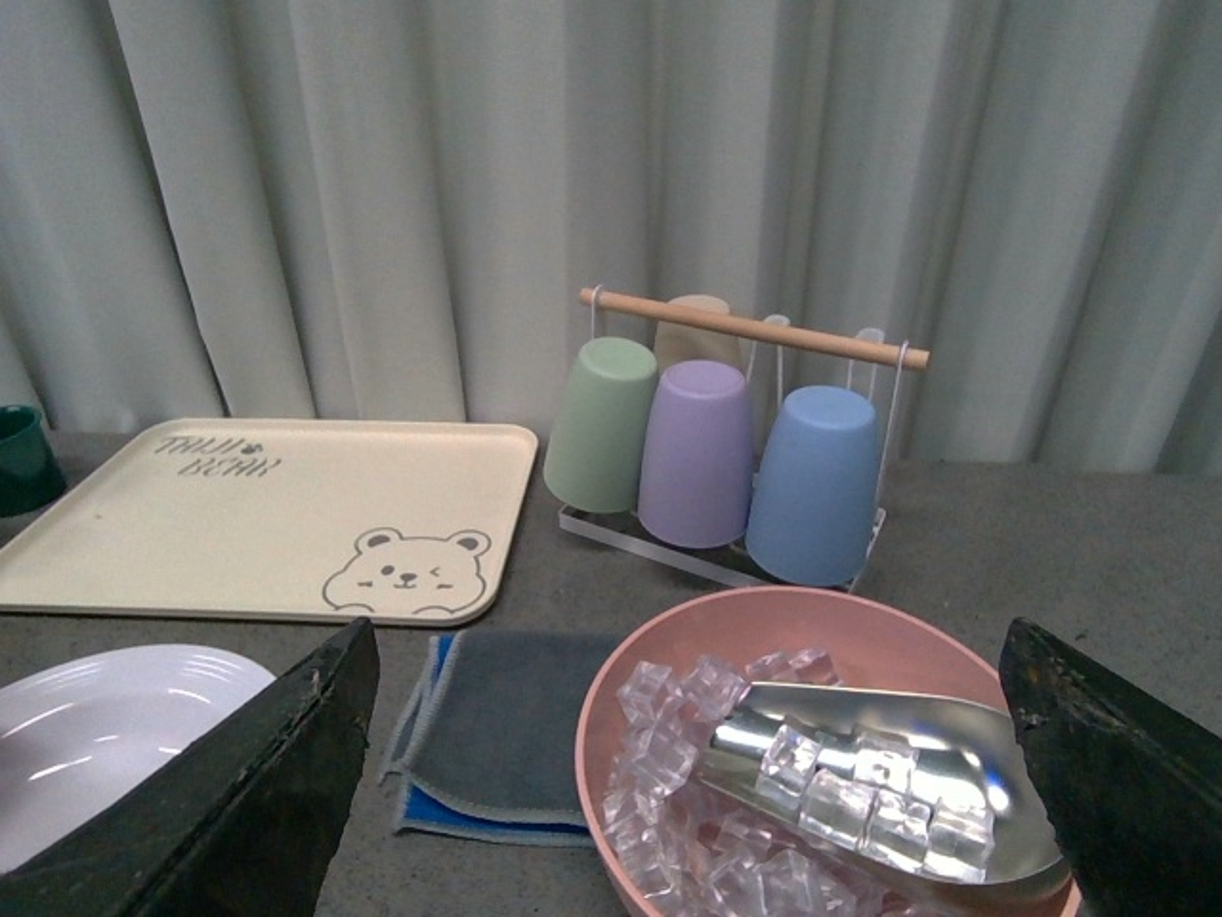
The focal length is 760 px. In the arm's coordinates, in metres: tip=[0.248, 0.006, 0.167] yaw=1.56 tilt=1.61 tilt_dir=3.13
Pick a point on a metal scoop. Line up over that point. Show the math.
Metal scoop: at (969, 759)
Going straight down, the gripper lands: below the image
Gap right in the image ≈ 0.130 m
Gap up in the image ≈ 0.135 m
Image right, in the arm's axes = (cos(yaw), sin(yaw)) = (cos(1.56), sin(1.56)) = (0.011, 1.000)
Image up, in the arm's axes = (-sin(yaw), cos(yaw)) = (-1.000, 0.011)
Move = gap right * image right + gap up * image up = 0.130 * (0.011, 1.000) + 0.135 * (-1.000, 0.011) = (-0.134, 0.131) m
New position = tip + move = (0.248, 0.006) + (-0.134, 0.131) = (0.114, 0.137) m
Distance to move = sqrt((-0.134)^2 + 0.131^2) = 0.187 m
Already lined up (within 0.02 m)? 0.187 >= 0.02, so no
